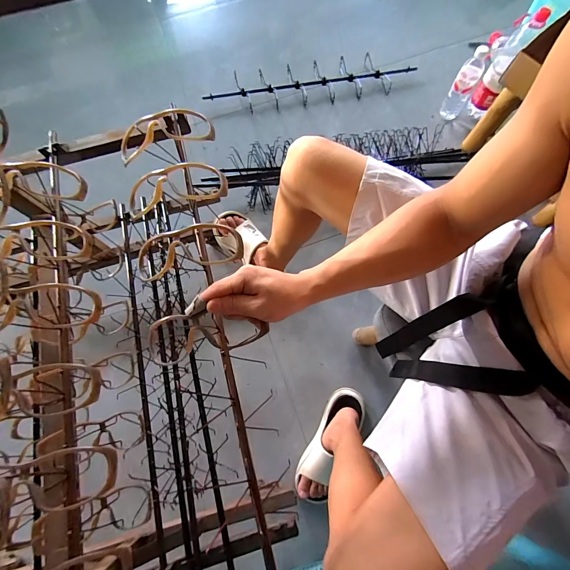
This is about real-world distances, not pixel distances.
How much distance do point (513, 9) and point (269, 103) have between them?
3.825 feet

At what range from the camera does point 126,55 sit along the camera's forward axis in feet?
4.026

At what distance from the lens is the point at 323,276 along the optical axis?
0.356m

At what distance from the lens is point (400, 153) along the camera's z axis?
88.5 cm

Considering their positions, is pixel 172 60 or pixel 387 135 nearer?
pixel 387 135

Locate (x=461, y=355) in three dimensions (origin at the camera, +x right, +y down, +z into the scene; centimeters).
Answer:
(24.1, 9.7, 42.7)

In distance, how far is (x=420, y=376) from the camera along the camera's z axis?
47.2 cm

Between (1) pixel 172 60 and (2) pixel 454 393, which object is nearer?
(2) pixel 454 393

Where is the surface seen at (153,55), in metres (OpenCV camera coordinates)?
(-0.522, -0.910, 1.238)

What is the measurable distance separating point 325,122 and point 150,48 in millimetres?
802

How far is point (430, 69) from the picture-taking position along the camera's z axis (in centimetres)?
101.2

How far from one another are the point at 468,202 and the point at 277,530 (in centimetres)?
53.7

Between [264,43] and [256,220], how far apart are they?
642 millimetres

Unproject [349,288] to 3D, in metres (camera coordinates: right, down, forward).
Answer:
(0.077, 0.004, 0.375)

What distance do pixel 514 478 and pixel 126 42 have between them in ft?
5.400

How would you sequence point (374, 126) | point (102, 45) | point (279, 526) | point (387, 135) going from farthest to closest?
point (102, 45)
point (374, 126)
point (387, 135)
point (279, 526)

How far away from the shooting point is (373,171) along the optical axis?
0.444 meters

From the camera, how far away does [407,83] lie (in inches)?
39.58

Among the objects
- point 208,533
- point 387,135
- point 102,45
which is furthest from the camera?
point 102,45

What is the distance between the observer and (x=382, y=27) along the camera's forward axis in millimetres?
1303

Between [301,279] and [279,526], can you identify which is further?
[279,526]

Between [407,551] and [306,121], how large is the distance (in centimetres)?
103.1

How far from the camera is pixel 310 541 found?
0.660 metres
